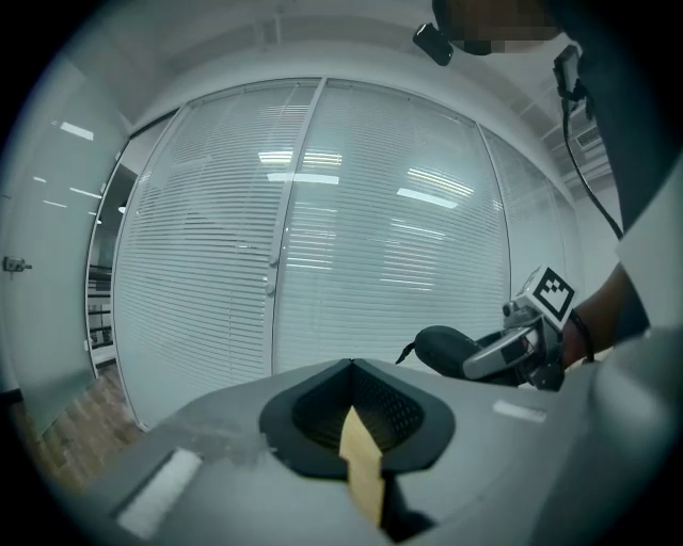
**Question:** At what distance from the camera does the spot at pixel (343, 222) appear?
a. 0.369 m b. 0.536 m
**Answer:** b

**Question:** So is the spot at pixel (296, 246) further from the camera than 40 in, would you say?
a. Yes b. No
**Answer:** b

